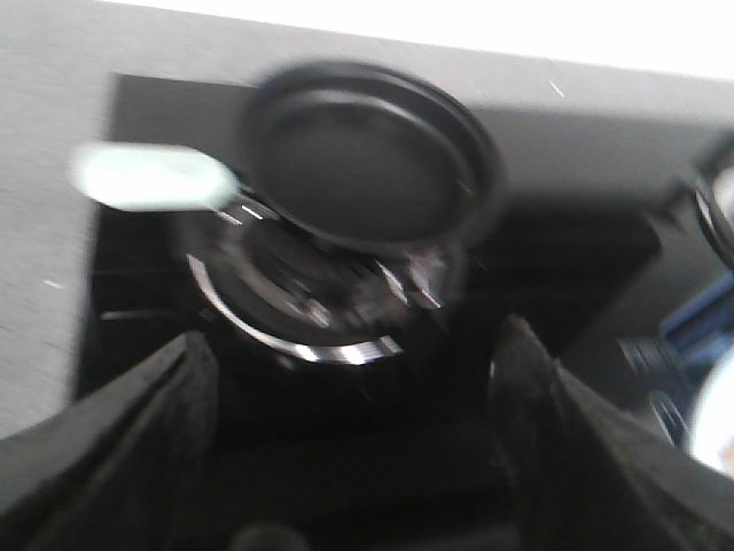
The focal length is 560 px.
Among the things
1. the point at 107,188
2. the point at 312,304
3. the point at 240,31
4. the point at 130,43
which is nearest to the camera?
the point at 107,188

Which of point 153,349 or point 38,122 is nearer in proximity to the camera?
point 153,349

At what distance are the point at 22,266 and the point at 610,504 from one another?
1.122 ft

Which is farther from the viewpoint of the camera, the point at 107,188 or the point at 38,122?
the point at 38,122

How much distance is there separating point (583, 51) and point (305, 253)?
0.484 meters

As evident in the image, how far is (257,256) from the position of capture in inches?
13.34

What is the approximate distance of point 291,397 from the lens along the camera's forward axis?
314mm

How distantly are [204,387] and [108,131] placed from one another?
350 mm

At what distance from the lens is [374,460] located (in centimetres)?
30.4

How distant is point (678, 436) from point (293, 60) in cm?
42.1

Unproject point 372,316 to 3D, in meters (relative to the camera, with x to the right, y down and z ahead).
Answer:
(0.003, 0.040, 0.345)

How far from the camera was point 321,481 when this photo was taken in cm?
29.1

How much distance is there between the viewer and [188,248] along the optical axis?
1.054 ft

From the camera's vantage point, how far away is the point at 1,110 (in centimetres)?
39.2

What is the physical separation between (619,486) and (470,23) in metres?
0.585

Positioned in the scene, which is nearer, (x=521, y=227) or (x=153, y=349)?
(x=153, y=349)

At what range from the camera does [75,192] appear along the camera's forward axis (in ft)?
1.200

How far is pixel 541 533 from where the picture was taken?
0.092 m

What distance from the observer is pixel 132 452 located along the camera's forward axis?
7.9cm

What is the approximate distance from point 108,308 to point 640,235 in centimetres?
40.3

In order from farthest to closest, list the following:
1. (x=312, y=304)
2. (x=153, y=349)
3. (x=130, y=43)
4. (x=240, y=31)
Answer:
(x=240, y=31)
(x=130, y=43)
(x=312, y=304)
(x=153, y=349)

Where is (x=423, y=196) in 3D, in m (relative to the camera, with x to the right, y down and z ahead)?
(0.034, -0.033, 0.347)

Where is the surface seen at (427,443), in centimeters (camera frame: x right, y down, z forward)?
(3.3, 10.9, 31.8)
